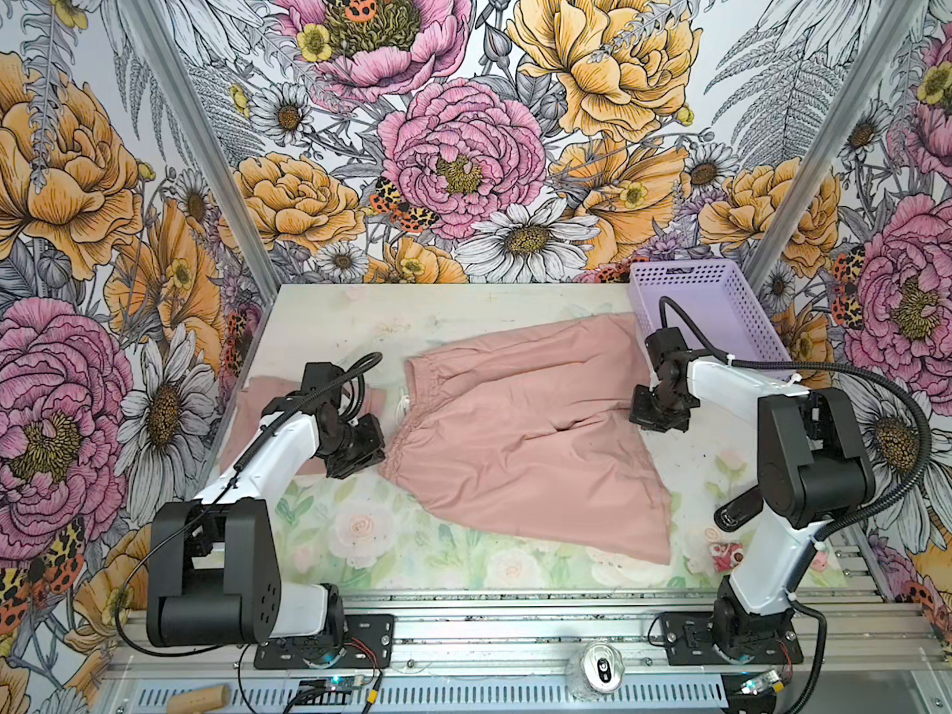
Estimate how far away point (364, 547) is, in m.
0.852
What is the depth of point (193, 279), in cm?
95.4
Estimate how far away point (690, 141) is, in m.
0.992
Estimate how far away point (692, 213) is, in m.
1.117
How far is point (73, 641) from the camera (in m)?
0.678
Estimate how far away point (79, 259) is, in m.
0.687
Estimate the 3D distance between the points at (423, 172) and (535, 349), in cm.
44.2
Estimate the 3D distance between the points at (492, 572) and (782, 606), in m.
0.416
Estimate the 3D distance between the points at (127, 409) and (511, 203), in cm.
79.8
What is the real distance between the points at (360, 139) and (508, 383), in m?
0.557
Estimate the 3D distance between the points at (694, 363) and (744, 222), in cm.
59.6
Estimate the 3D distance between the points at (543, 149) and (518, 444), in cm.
58.0
